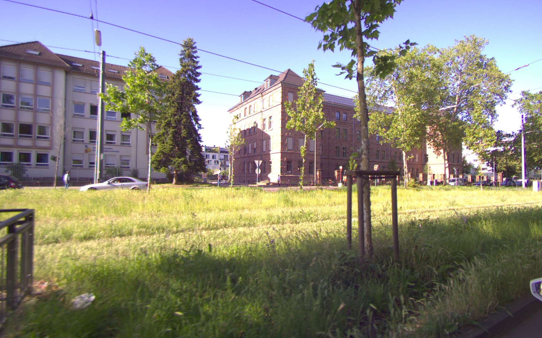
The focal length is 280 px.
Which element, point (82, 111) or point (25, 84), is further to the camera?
point (82, 111)

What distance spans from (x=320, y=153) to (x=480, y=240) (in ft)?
170

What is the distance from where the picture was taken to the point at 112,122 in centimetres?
3893

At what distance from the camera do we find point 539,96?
50.0 metres

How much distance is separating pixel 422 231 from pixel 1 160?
4421 centimetres

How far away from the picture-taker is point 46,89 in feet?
114

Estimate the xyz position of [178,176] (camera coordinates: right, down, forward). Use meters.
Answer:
(-12.89, 1.00, 38.85)

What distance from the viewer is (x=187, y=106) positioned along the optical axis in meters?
34.6

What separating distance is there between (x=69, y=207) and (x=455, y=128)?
148 ft

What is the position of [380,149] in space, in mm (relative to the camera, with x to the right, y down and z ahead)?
(26340, -4456, 66805)

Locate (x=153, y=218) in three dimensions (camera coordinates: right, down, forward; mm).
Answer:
(-2981, 1210, 7073)

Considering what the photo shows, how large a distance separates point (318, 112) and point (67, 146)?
34.6 metres

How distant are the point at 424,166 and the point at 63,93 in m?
70.0

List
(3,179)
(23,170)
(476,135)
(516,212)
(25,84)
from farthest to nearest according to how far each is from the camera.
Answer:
(25,84) > (23,170) > (476,135) > (3,179) > (516,212)

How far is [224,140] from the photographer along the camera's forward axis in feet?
92.4

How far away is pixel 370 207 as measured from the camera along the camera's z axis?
4500mm

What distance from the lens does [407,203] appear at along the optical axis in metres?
12.0

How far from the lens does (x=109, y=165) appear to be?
121 feet

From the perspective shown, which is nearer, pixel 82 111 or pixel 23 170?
pixel 23 170

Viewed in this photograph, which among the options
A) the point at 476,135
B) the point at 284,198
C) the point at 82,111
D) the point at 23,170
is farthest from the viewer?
the point at 82,111

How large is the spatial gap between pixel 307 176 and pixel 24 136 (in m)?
39.1

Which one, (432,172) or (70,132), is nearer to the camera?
(70,132)

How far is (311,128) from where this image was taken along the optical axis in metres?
19.5
